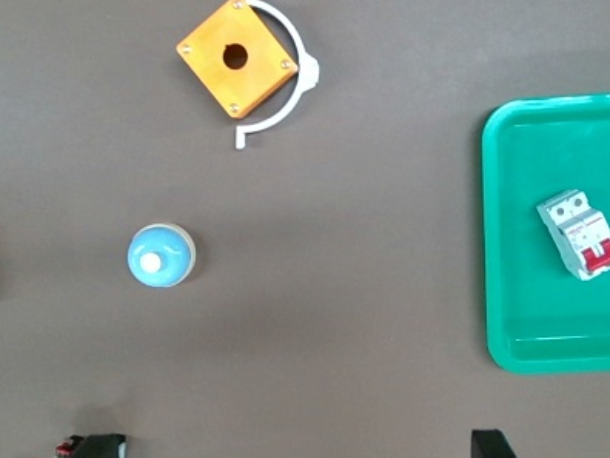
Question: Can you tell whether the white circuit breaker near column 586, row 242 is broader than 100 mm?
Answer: No

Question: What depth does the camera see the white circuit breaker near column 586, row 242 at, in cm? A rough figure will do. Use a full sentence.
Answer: Relative to the camera, the white circuit breaker near column 586, row 242 sits at a depth of 51 cm.

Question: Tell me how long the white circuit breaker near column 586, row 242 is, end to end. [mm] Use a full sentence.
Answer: Measured along its longest side, the white circuit breaker near column 586, row 242 is about 78 mm.

